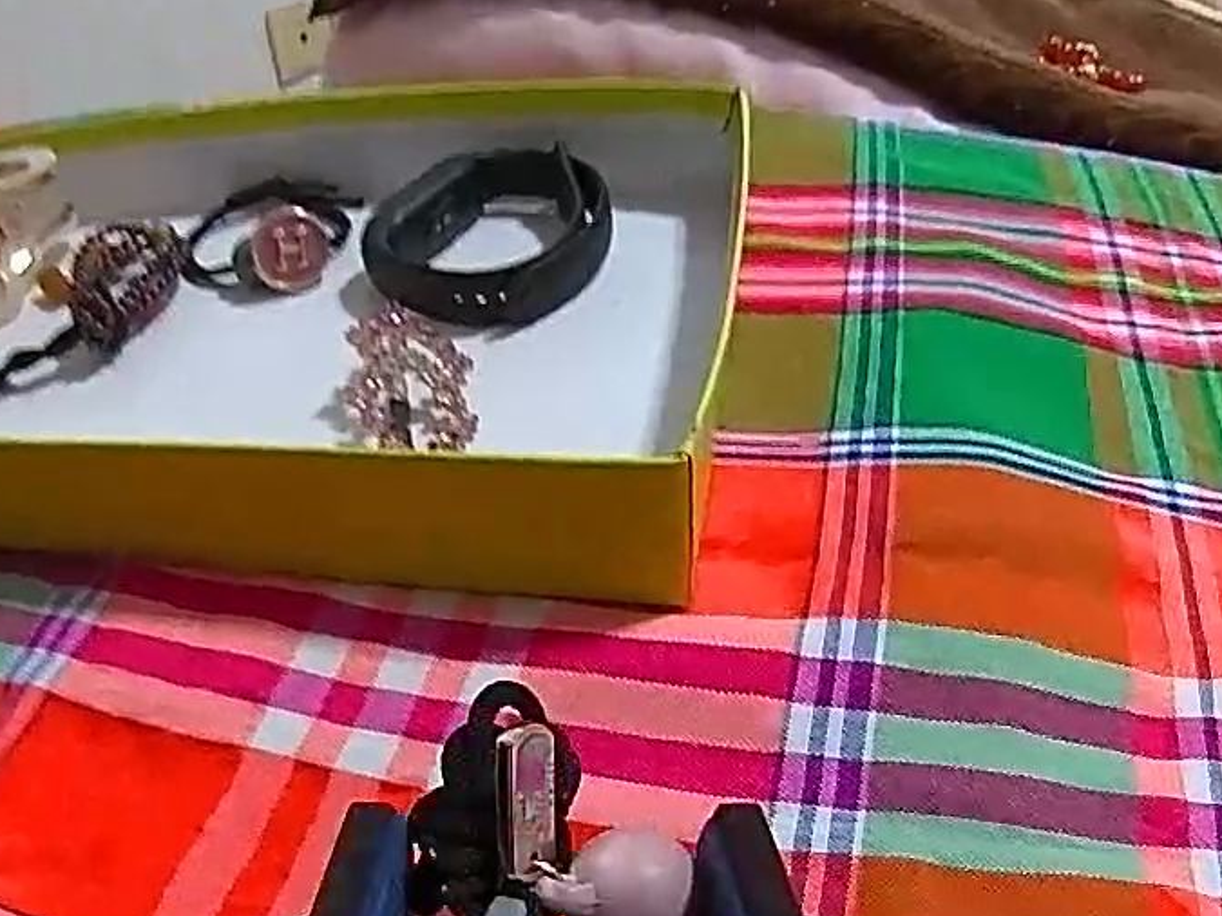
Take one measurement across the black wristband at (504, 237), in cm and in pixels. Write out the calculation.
Physical size ≈ 5.9 cm
Edge pixels: (362, 244), (611, 233)
Apparent size = √((611 − 362)² + (244 − 233)²) = 249 px
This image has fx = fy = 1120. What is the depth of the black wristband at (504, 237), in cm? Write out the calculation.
Distance from the camera = focal length × physical size / apparent size = 1120 × 5.9 / 249 = 26.5 cm
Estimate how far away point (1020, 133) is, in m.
0.389
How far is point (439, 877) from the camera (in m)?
0.117
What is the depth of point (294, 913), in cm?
15.5
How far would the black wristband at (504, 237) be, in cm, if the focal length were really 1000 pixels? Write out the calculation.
Distance from the camera = focal length × physical size / apparent size = 1000 × 5.9 / 249 = 23.7 cm
